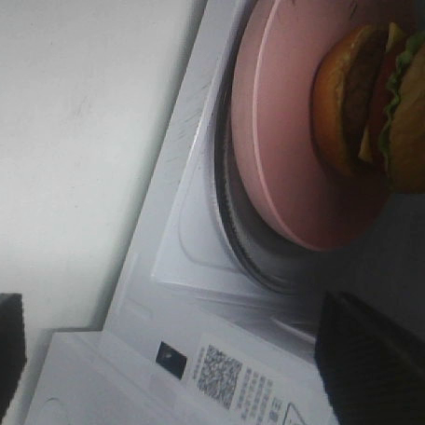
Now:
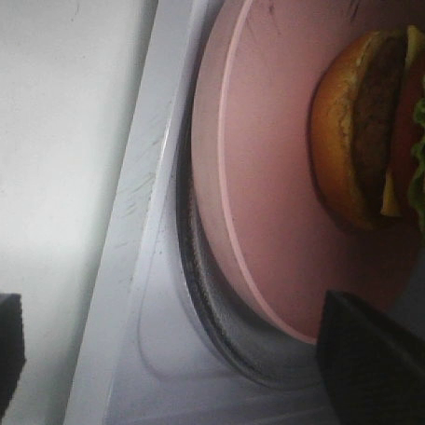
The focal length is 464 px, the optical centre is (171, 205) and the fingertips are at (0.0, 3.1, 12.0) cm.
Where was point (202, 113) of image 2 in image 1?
[243, 68]
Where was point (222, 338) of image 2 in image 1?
[237, 243]
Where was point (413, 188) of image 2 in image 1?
[382, 138]
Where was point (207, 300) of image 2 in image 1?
[227, 209]
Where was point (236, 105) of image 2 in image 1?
[266, 67]
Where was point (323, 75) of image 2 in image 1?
[327, 53]
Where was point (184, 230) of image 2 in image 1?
[218, 154]
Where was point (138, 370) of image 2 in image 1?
[177, 249]
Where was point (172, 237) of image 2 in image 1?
[209, 158]
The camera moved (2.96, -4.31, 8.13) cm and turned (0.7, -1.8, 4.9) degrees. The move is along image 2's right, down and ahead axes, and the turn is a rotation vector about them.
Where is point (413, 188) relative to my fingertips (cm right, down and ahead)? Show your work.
Match in image 1: (382, 138)
Lens distortion: small
Corrected for the turn = (382, 138) rotated by (-0.7, 1.8, -4.9) degrees = (393, 124)
Shift in y = 124 - 188 = -64 px
Pixels from centre = 124 - 205 = -81 px
Depth = (focal length · move down - pixels from centre · move ahead) / shift = (464 · (-4.31) - (-81) · 8.13) / (-64) = (-1999.84 - (-658.53)) / (-64) = -1341.31 / (-64) = 21.0 cm
Right of the camera = (x - centre x) · depth / focal length = (413 - 171) · 21.0 / 464 = 11.0 cm
Down from the camera = (y - centre y) · depth / focal length = (188 - 205) · 21.0 / 464 = -0.8 cm
From the fingertips = (right, down, depth) - fingertips = (11.0, -0.8, 21.0) - (0.0, 3.1, 12.0) = (11.0, -3.9, 9.0) cm
Between the fingers? no
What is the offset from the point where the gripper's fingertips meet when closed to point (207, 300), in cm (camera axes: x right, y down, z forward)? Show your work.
Match in image 1: (227, 209)
Lens distortion: small
Corrected for the turn = (227, 209) rotated by (-0.7, 1.8, -4.9) degrees = (242, 209)
Shift in y = 209 - 300 = -91 px
Pixels from centre = 209 - 205 = 4 px
Depth = (focal length · move down - pixels from centre · move ahead) / shift = (464 · (-4.31) - 4 · 8.13) / (-91) = (-1999.84 - 32.52) / (-91) = -2032.36 / (-91) = 22.3 cm
Right of the camera = (x - centre x) · depth / focal length = (207 - 171) · 22.3 / 464 = 1.7 cm
Down from the camera = (y - centre y) · depth / focal length = (300 - 205) · 22.3 / 464 = 4.6 cm
From the fingertips = (right, down, depth) - fingertips = (1.7, 4.6, 22.3) - (0.0, 3.1, 12.0) = (1.7, 1.5, 10.3) cm
Between the fingers? no
